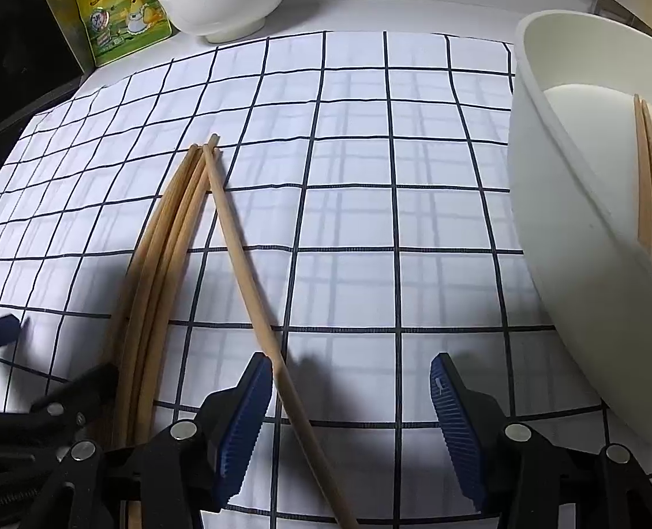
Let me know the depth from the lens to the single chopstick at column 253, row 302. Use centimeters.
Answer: Approximately 15.4 cm
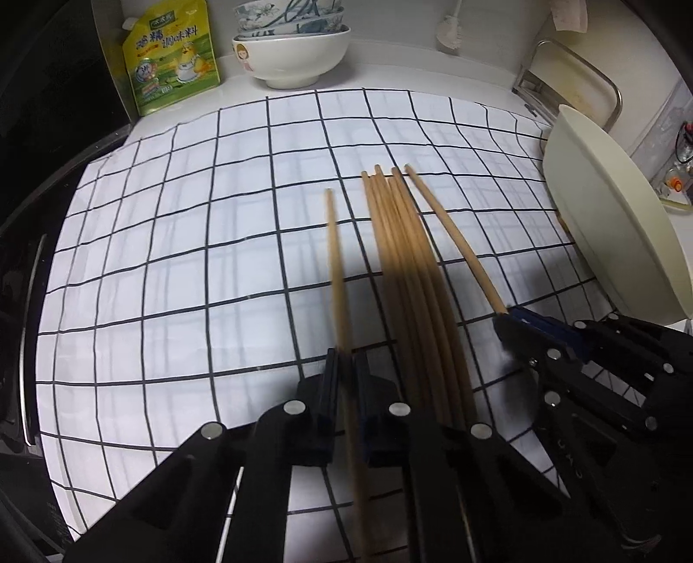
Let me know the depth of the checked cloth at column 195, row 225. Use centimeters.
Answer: Approximately 15.4 cm
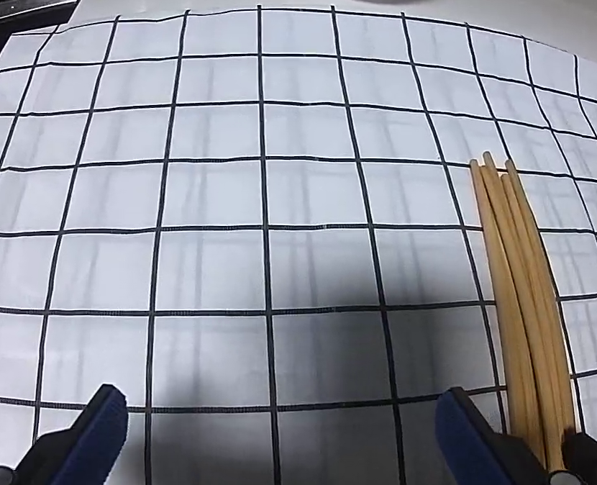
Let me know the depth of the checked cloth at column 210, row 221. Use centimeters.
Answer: Approximately 19.2 cm
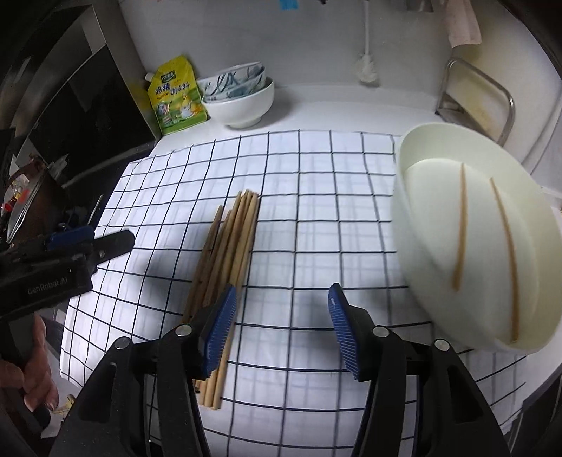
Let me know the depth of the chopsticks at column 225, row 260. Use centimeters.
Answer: Approximately 22.3 cm
